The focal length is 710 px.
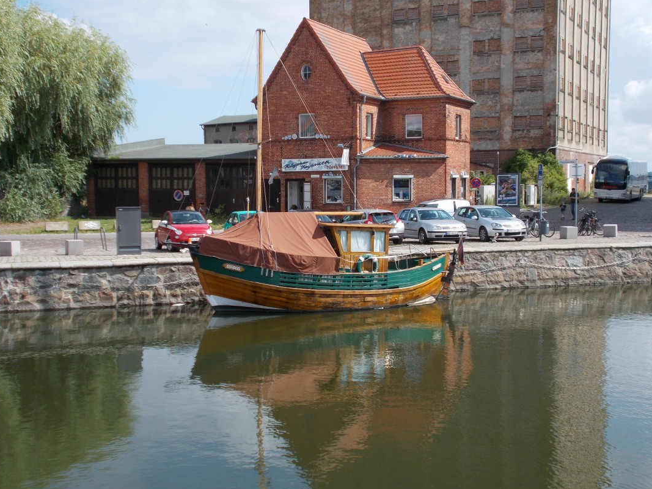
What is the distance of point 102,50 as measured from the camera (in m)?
43.9

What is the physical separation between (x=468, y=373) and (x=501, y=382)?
2.81ft

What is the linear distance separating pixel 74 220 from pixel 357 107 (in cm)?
1801

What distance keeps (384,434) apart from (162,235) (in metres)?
18.1

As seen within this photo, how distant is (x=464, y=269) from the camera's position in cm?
2594

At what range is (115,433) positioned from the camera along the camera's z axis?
11.8m

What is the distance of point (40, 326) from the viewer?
19396mm

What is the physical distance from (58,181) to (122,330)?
84.4 feet

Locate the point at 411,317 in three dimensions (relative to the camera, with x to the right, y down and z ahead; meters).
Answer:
(2.59, 2.21, 21.58)

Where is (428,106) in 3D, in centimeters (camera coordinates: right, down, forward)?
(589, -795, 4079)

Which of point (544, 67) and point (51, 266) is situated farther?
point (544, 67)

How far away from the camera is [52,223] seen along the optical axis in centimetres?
3872

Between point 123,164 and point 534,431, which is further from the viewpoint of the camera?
point 123,164

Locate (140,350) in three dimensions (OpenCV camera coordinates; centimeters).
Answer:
(-450, 258, 1729)

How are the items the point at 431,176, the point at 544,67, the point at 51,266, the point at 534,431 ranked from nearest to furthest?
1. the point at 534,431
2. the point at 51,266
3. the point at 431,176
4. the point at 544,67

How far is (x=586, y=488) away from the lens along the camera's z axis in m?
9.65

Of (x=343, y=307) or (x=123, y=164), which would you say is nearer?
(x=343, y=307)

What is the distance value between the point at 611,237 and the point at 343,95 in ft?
53.1

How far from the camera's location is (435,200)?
121 feet

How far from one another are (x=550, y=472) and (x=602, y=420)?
8.69 ft

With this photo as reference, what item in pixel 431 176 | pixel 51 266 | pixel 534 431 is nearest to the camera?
pixel 534 431

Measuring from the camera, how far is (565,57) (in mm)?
62102

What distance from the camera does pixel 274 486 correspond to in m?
9.70
